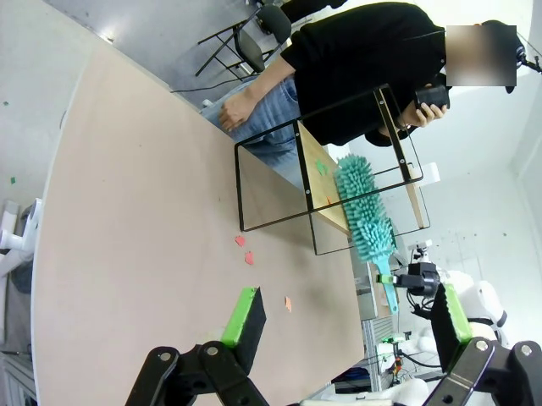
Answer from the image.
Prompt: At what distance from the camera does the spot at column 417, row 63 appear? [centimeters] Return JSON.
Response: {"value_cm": 77.8}

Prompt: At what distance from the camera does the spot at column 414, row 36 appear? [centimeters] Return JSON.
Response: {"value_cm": 74.9}

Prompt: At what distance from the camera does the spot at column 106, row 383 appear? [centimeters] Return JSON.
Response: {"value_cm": 33.3}

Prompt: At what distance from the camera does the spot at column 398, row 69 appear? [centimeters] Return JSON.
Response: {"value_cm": 80.3}

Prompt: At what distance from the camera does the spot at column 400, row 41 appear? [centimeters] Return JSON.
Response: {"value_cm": 76.6}

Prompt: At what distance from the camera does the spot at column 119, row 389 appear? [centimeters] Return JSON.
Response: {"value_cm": 35.1}

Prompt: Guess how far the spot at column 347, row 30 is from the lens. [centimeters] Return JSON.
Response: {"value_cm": 77.8}

